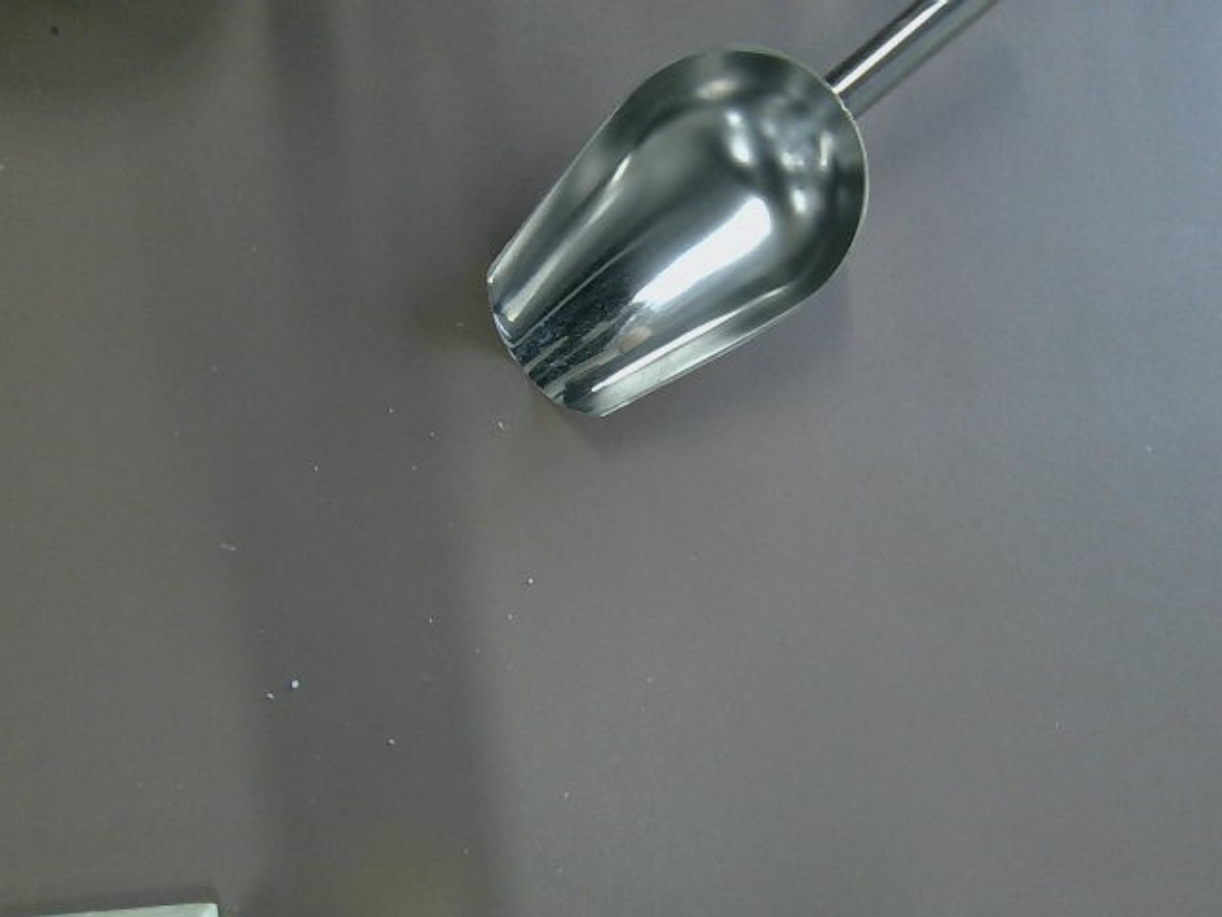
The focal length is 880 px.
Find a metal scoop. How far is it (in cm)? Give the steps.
Position in the image: (711, 205)
Edge pixels: (646, 82), (839, 262)
Span in the image = √((839 - 646)² + (262 - 82)²) = 264 px
Actual span ≈ 9.3 cm
Depth = focal length × actual span / span in the image = 880 × 9.3 / 264 = 31.0 cm
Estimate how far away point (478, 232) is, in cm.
34.9
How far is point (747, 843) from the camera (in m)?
0.355
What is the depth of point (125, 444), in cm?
35.0
